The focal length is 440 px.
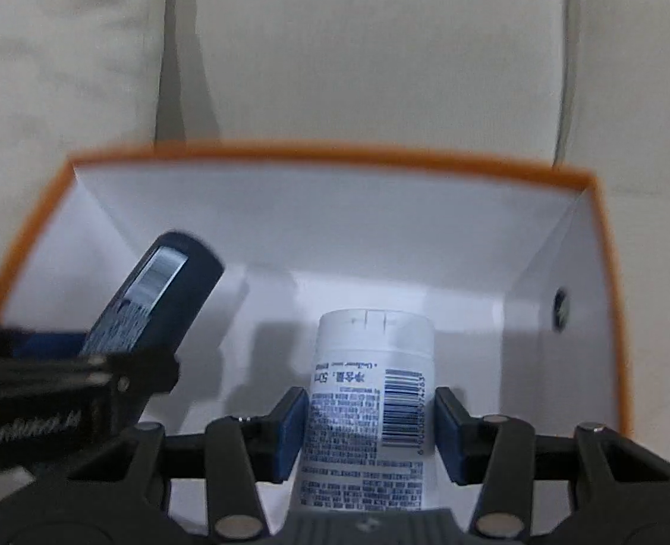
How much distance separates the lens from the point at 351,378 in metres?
0.123

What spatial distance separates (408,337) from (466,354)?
0.467 ft

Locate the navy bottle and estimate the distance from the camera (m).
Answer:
(159, 302), 0.179 m

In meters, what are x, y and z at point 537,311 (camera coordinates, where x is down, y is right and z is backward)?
(0.023, 0.120, -0.245)

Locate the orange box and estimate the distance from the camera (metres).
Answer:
(610,320), 0.147 metres

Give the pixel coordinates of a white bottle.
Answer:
[370,397]

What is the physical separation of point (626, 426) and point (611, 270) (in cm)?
6.2

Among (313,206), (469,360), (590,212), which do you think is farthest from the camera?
(469,360)

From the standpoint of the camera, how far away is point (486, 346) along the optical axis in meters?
0.255

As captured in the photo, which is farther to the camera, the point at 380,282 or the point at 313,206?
the point at 380,282

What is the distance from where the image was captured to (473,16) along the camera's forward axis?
29.5 cm

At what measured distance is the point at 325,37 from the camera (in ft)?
1.082

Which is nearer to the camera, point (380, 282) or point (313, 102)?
point (380, 282)

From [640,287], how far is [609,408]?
184 mm

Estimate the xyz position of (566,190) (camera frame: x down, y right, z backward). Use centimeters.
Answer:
(-3.7, 10.2, -17.6)

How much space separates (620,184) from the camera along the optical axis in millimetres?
335

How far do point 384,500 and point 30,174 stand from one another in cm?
31.8

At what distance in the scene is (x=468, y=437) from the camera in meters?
0.094

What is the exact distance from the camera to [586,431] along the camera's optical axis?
0.080 m

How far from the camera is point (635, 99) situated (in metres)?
0.290
